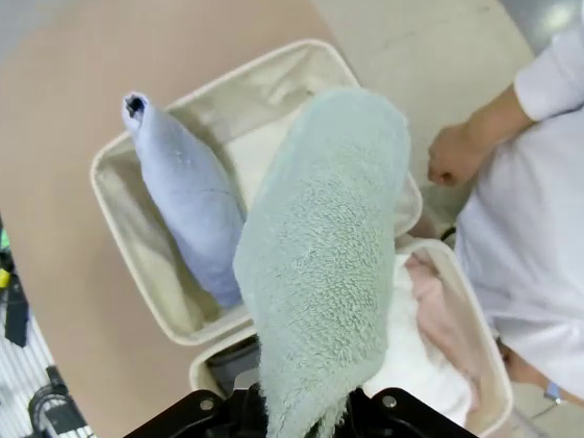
**Question:** If you measured from the camera, would the surface at (145,354) or the surface at (562,317) be closer?
A: the surface at (145,354)
B: the surface at (562,317)
**Answer:** B

**Question:** If you measured from the camera, would the surface at (552,235) or the surface at (331,204) be closer?
A: the surface at (331,204)
B: the surface at (552,235)
**Answer:** A

**Question:** If you measured from the camera, would the surface at (231,169) or the surface at (382,26) be closer?
A: the surface at (231,169)
B: the surface at (382,26)
**Answer:** A

**Question:** Camera-to-surface at (225,213) range?
A: 94.3 centimetres
B: 39.1 centimetres
C: 146.5 centimetres
D: 60.7 centimetres
**Answer:** B

